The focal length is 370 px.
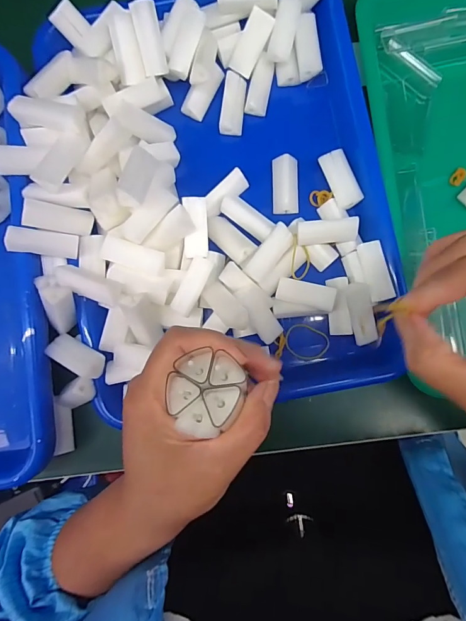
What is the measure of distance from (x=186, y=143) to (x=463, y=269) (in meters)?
0.247

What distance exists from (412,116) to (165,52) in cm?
20.4

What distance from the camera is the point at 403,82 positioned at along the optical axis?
293 millimetres

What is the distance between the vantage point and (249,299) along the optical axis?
0.910 feet

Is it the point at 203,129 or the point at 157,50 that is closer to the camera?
the point at 157,50

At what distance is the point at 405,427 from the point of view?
11.93 inches

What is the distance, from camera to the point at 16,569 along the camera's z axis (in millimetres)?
250

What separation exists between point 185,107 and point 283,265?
156 mm

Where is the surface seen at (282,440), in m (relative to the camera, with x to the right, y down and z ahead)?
(0.041, 0.106, 0.302)

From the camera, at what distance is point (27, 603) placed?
0.238 metres

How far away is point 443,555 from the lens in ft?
0.647

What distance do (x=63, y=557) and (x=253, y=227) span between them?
26.6 cm

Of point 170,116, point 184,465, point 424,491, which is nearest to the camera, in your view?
point 184,465

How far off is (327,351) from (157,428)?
0.534 feet

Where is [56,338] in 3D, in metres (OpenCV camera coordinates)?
(-0.133, 0.021, 0.287)

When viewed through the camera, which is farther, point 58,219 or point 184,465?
point 58,219

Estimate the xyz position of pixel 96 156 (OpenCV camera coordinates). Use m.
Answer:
(-0.102, -0.114, 0.277)

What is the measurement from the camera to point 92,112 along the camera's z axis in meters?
0.304

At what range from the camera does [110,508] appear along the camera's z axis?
21.8cm

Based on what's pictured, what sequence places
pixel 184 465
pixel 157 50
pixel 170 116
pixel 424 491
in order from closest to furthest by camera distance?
pixel 184 465
pixel 424 491
pixel 157 50
pixel 170 116

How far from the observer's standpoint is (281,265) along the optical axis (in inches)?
11.22

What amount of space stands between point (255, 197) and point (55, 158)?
0.496 ft

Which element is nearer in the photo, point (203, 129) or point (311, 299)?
point (311, 299)
